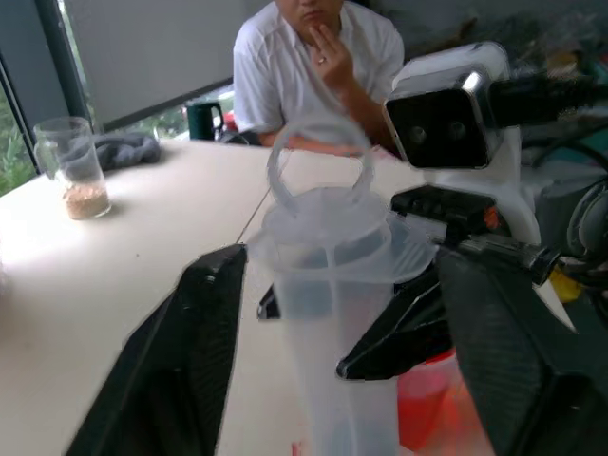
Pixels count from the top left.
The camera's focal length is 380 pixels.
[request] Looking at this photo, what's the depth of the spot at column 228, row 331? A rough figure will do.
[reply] Looks like 3 inches.
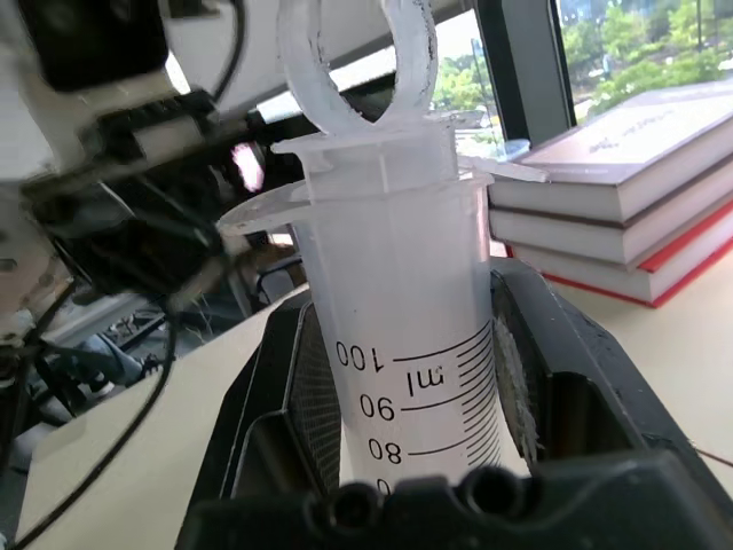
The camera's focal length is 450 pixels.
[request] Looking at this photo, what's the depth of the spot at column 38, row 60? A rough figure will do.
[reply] Looks like 5 inches.
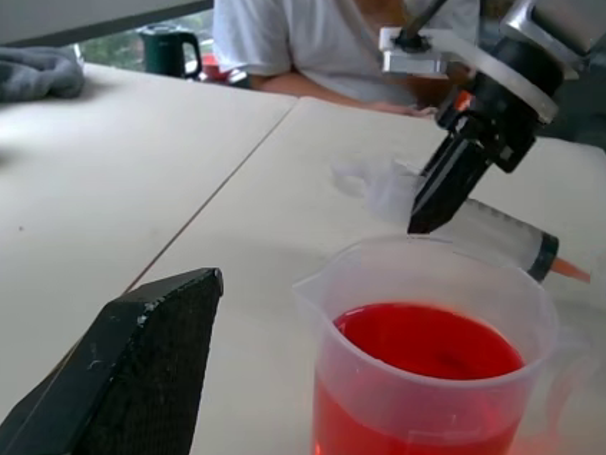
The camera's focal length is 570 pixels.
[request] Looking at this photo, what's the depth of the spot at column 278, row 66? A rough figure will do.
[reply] Looks like 39 inches.
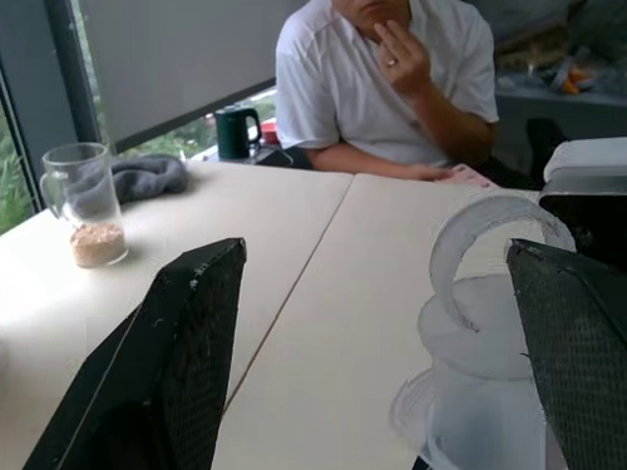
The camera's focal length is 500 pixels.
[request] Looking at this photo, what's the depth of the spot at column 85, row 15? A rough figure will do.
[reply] Looks like 38 inches.
